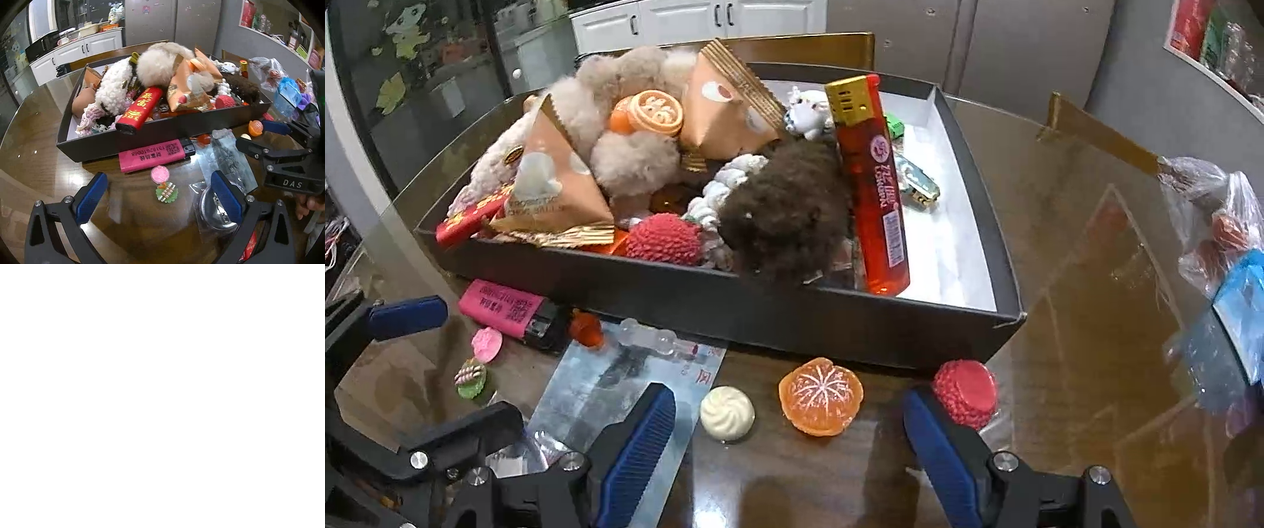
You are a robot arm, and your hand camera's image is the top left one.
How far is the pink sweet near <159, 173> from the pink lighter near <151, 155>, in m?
approx. 0.020 metres
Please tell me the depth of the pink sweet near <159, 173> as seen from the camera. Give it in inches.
approx. 4.6 inches
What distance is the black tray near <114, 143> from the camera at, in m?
approx. 0.111 metres
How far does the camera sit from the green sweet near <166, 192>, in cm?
approx. 10.4 centimetres
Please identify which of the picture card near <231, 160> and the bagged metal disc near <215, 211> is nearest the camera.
the bagged metal disc
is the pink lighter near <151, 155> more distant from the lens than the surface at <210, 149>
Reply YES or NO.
NO
